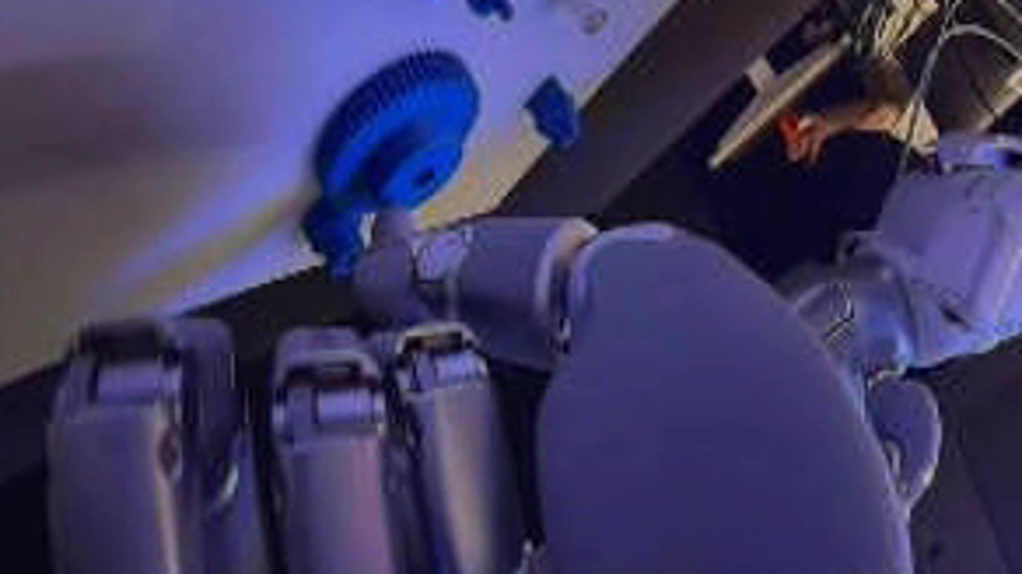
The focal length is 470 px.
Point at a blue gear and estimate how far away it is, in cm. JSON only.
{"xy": [404, 134], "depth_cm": 14.4}
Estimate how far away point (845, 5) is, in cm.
120.3
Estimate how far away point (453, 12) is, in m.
0.13
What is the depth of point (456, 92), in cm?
14.7
